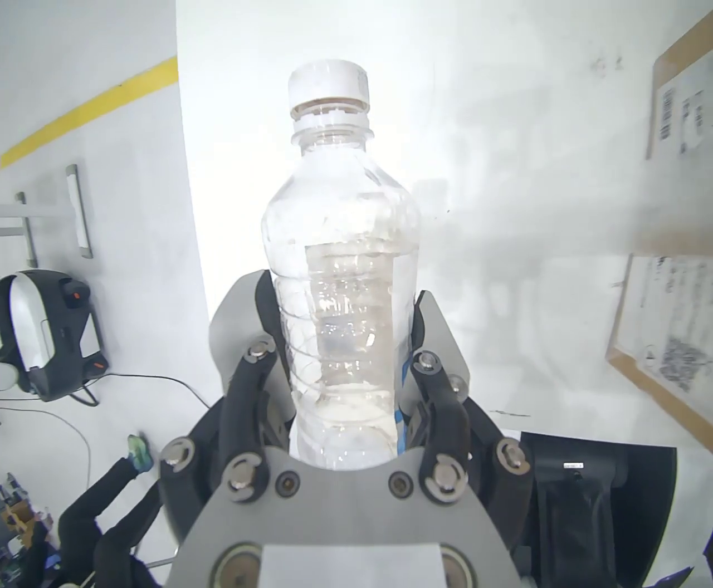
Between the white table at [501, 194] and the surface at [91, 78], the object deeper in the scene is the surface at [91, 78].
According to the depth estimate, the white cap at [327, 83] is 90 millimeters from the camera.
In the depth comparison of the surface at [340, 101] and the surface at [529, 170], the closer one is the surface at [340, 101].
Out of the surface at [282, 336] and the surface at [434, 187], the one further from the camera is the surface at [434, 187].
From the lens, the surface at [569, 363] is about 226 millimeters away.
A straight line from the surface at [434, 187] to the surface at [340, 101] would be 162 millimeters long.
